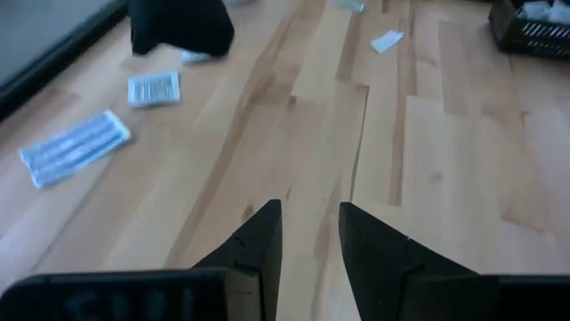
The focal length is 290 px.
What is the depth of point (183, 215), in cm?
24.3
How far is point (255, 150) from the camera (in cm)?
28.6
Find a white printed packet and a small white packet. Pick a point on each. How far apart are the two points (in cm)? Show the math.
White printed packet: pixel (54, 159), depth ≈ 26.9 cm
Small white packet: pixel (153, 88), depth ≈ 32.9 cm
Gap in the image plane ≈ 10.5 cm
Depth gap = 32.9 - 26.9 = 6.0 cm
Straight-line distance = sqrt(gap in the image plane^2 + depth gap^2) = sqrt(10.5^2 + 6.0^2) = 12.1 cm
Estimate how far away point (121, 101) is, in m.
0.318
